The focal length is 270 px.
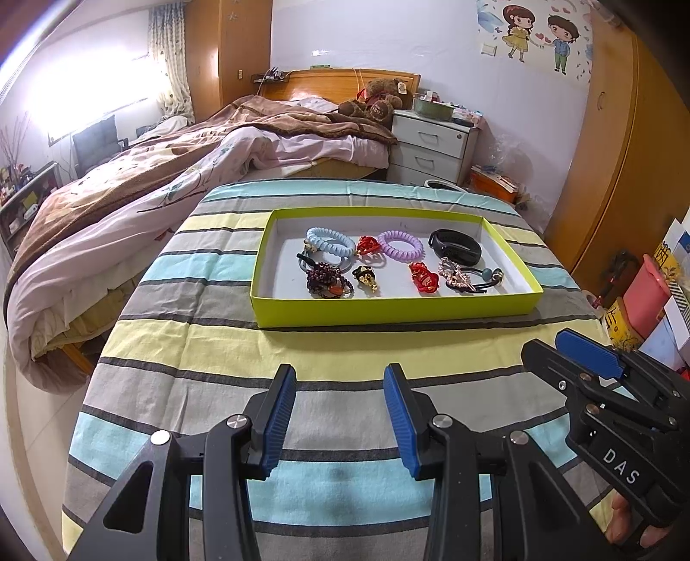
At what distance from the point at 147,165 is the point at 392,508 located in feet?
4.439

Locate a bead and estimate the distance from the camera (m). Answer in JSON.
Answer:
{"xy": [487, 276], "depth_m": 0.263}

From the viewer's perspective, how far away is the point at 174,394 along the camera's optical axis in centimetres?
16.2

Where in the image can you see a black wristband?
(456, 246)

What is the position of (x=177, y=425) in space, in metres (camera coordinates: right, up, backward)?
(-0.116, -0.087, -0.147)

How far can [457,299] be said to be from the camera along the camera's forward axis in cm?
20.4

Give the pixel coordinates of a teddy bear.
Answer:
[375, 101]

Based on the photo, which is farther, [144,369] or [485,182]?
[485,182]

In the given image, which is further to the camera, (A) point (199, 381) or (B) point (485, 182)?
(B) point (485, 182)

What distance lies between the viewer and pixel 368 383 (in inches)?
7.30

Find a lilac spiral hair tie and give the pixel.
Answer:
(400,244)

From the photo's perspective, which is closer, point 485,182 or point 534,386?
point 534,386

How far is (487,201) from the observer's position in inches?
17.02

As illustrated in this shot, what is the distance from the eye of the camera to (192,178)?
0.548 metres

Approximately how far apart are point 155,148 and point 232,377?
1613mm

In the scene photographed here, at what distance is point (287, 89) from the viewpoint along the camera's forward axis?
1.669m

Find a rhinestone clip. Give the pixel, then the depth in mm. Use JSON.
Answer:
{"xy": [453, 270], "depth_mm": 270}

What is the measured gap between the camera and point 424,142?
1097 millimetres

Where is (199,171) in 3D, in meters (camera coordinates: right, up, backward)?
(-0.375, 0.343, -0.564)

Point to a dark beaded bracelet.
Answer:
[325,280]

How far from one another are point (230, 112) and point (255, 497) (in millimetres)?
2322

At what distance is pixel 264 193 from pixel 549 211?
1721mm

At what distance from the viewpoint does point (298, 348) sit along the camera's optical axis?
0.661 feet
